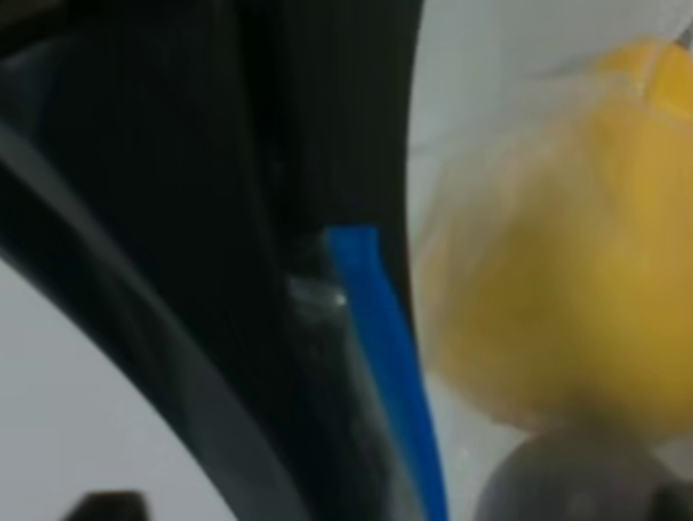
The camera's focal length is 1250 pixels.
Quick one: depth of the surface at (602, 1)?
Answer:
Relative to the camera, the surface at (602, 1) sits at a depth of 0.271 m.
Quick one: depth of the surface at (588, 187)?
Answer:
Relative to the camera, the surface at (588, 187) sits at a depth of 0.195 m.
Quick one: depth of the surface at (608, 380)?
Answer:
Relative to the camera, the surface at (608, 380) sits at a depth of 0.199 m.
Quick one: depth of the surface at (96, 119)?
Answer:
Relative to the camera, the surface at (96, 119) sits at a depth of 0.093 m.
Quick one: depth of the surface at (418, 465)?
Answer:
Relative to the camera, the surface at (418, 465) sits at a depth of 0.112 m.
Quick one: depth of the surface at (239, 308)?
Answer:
Relative to the camera, the surface at (239, 308) sits at a depth of 0.104 m.
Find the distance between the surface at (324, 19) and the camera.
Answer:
Seen from the camera, the surface at (324, 19) lies at a depth of 0.105 m.
